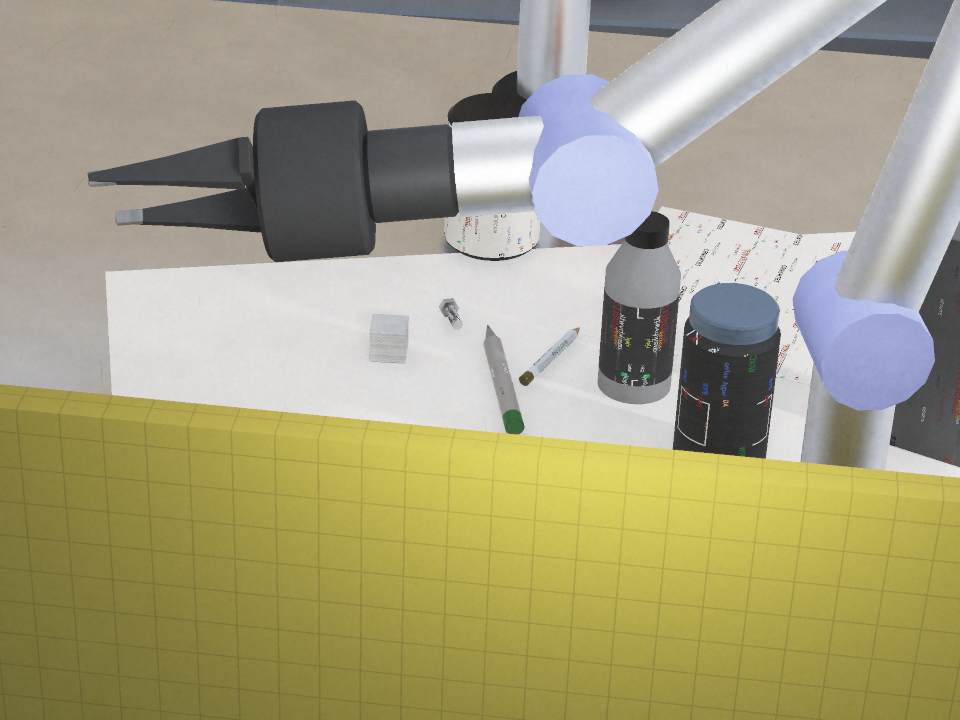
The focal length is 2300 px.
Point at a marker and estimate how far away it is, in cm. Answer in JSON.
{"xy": [503, 383], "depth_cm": 159.3}
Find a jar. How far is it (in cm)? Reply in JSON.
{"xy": [728, 371], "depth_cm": 146.4}
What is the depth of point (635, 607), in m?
1.120
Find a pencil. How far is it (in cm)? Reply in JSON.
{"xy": [548, 357], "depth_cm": 163.4}
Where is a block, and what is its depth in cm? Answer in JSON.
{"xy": [388, 338], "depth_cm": 162.2}
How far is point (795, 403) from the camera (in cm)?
160.8
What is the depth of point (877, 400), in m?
1.348
